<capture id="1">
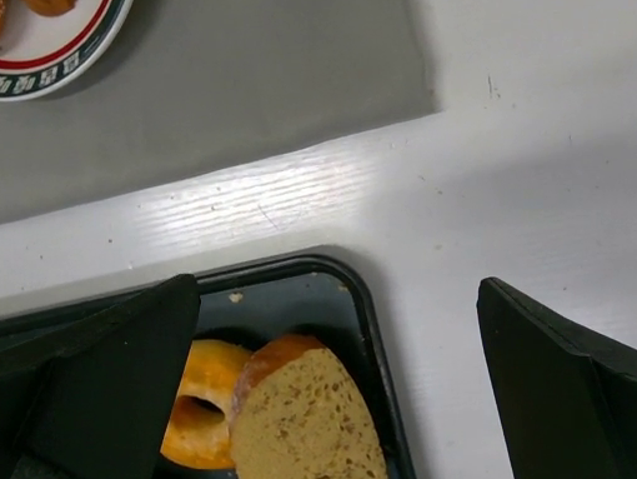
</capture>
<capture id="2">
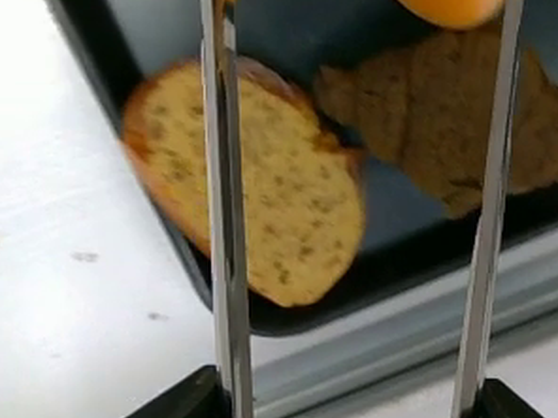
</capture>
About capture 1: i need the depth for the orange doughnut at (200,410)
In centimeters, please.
33.7
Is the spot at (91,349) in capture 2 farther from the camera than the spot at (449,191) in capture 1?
Yes.
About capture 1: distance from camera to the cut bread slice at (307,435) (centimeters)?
29.2
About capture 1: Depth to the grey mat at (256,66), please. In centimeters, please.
29.4
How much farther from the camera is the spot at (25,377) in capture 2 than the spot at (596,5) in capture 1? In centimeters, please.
9.8
